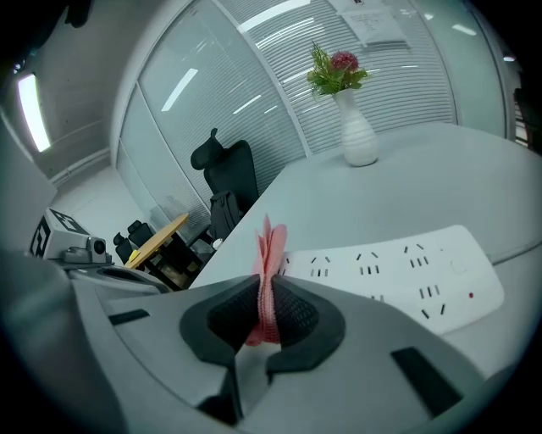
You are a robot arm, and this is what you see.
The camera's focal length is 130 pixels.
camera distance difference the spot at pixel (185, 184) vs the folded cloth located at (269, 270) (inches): 43
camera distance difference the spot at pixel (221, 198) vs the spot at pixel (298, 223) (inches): 22
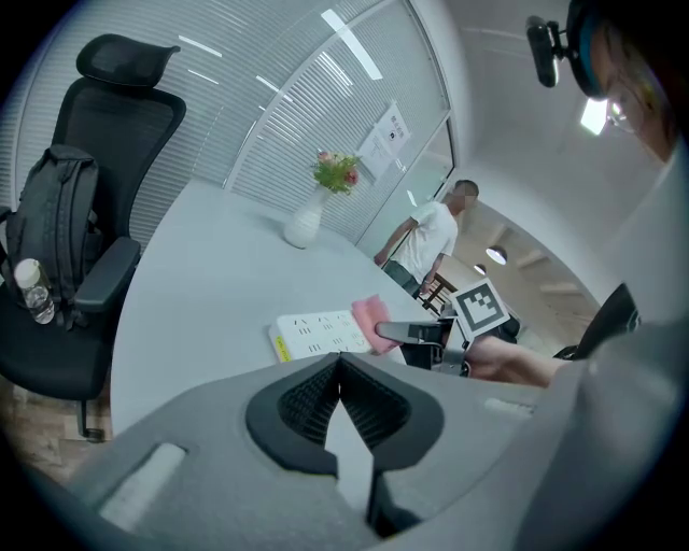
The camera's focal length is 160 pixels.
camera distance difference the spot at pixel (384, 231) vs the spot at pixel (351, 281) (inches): 44
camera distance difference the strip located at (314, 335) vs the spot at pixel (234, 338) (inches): 2
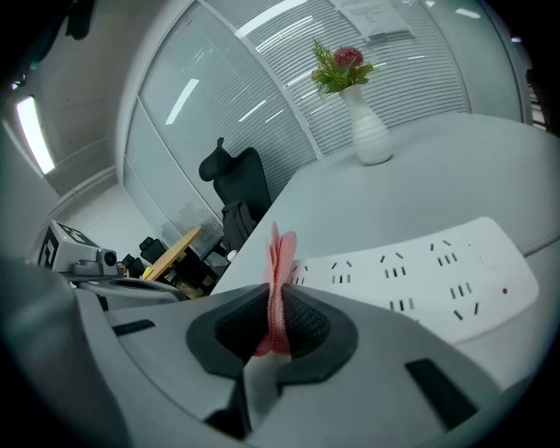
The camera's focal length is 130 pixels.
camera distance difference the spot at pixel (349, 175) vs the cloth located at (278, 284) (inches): 9
